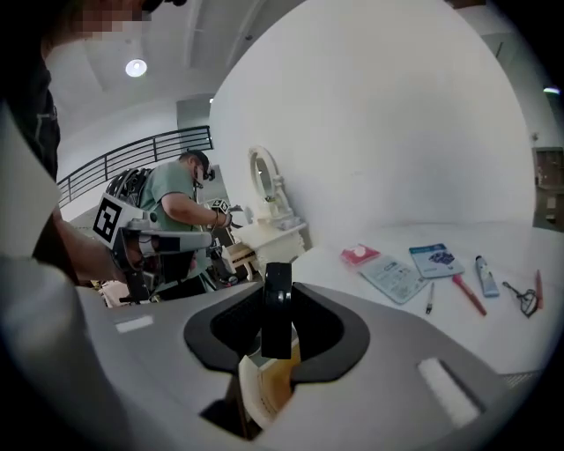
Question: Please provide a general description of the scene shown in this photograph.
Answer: The photograph is a wide-angle view of a bright indoor space with a large white curved partition and a dark railing on an upper level. A person wearing a dark cap and equipment on the back stands at the left near a white dressing table, while several small items are laid out on a white surface at the right. Part of a grey and black gripper fills the foreground.

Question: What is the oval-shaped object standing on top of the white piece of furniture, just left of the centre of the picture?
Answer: A mirror in a white frame

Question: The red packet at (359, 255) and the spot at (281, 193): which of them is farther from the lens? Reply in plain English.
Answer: Looking at the red packet at (359, 255) and the spot at (281, 193), the one further back is the spot at (281, 193).

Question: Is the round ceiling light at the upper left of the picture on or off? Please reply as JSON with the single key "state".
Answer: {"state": "on"}

